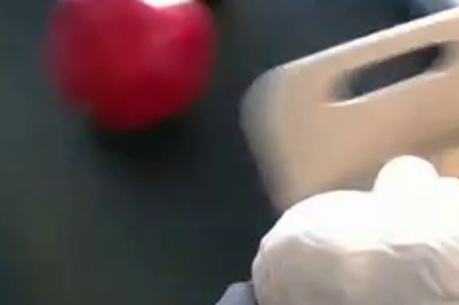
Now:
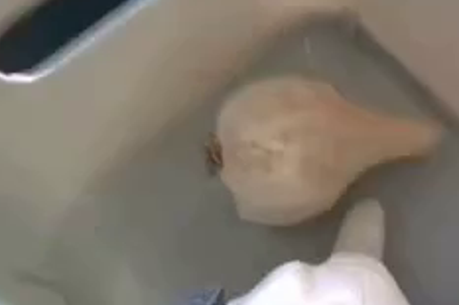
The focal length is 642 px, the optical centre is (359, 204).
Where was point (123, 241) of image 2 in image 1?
hidden
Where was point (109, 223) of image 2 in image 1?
hidden
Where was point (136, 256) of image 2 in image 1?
hidden
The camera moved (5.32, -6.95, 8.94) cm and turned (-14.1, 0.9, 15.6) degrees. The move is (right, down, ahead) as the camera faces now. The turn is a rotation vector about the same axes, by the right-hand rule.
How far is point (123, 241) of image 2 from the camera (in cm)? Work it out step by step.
In image 1: hidden, so can't triangulate
Estimated depth ~ 19.7 cm
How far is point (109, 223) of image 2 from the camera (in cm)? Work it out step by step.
In image 1: hidden, so can't triangulate
Estimated depth ~ 19.9 cm
